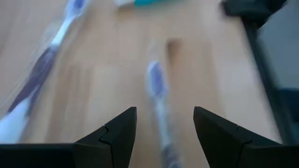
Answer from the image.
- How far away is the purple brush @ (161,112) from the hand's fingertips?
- 0.5 inches
